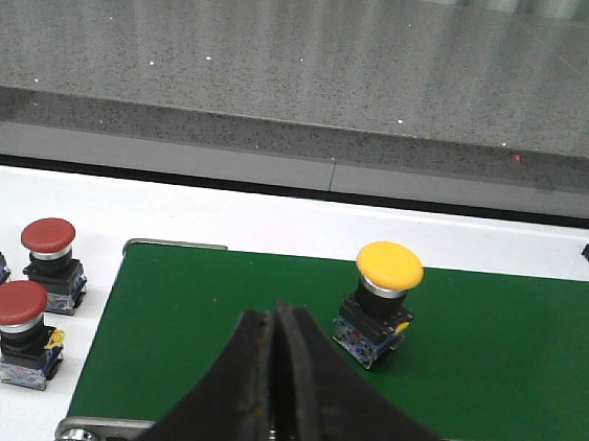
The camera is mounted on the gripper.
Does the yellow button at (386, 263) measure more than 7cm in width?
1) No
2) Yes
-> 1) No
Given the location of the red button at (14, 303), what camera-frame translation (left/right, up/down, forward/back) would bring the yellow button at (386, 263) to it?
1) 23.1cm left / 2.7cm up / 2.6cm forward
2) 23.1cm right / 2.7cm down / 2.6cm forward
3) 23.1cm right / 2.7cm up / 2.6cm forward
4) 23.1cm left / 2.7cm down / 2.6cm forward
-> 4) 23.1cm left / 2.7cm down / 2.6cm forward
